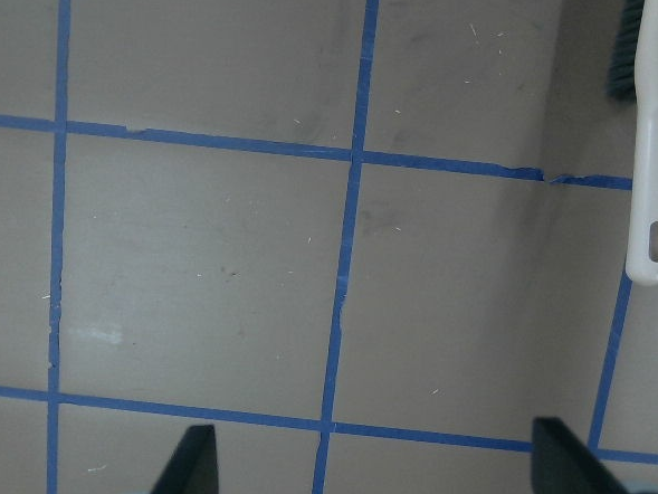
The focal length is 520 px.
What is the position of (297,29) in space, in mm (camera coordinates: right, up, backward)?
(-25, 171, -407)

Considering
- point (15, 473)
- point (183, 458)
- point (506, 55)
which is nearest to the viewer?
point (183, 458)

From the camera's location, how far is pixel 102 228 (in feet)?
1.433

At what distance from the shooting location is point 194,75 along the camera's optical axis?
0.415m

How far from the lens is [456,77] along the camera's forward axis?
41.0cm

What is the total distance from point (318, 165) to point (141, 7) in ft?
0.612

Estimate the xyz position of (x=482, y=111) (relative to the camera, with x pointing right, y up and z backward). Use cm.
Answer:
(12.2, 10.9, -41.4)

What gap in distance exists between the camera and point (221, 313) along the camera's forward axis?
44.6 cm

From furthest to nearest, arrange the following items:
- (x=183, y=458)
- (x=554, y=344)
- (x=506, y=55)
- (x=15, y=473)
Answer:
(x=15, y=473) > (x=554, y=344) > (x=506, y=55) > (x=183, y=458)

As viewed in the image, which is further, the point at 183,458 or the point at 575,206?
the point at 575,206

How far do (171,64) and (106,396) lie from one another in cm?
29.2

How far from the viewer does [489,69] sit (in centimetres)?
40.9

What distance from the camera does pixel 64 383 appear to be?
46.0cm

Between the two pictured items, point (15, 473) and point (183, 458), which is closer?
point (183, 458)

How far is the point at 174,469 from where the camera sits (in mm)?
120

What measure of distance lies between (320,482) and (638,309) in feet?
1.038

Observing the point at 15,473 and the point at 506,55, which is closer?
the point at 506,55

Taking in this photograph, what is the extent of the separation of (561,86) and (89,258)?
412 millimetres

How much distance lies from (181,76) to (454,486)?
0.425 metres

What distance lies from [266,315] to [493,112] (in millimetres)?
251

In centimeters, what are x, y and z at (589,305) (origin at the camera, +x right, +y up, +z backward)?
(22.0, -5.0, -43.8)

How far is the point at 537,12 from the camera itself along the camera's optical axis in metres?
0.401

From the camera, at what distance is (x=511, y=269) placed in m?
0.434
